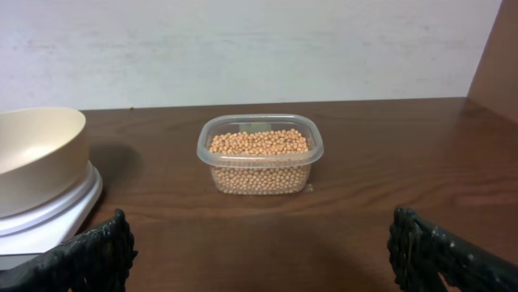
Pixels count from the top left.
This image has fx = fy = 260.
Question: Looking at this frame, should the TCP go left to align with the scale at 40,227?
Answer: yes

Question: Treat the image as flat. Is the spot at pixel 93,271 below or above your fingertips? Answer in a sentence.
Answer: The spot at pixel 93,271 appears below the fingertips in the image.

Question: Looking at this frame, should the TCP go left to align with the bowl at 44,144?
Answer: yes

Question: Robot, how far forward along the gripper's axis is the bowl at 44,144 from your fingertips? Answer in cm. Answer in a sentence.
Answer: In the pointing direction, the distance still to close between the jaws and the bowl at 44,144 is 25.2cm.

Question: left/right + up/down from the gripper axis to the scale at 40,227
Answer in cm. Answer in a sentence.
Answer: To center the scale at 40,227 on the tool axis, the gripper moves 23.3cm to the left and 12.6cm down.

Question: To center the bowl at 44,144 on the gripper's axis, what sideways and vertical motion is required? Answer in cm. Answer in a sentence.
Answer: The sideways and vertical offset from the gripper's axis to the bowl at 44,144 is 29.4cm to the left and 7.8cm down.

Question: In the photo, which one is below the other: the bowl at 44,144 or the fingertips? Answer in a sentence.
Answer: The fingertips appear below the bowl at 44,144 in the photo.

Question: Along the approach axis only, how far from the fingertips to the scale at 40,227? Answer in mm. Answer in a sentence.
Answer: To be level with the scale at 40,227, the gripper must still advance 144mm.

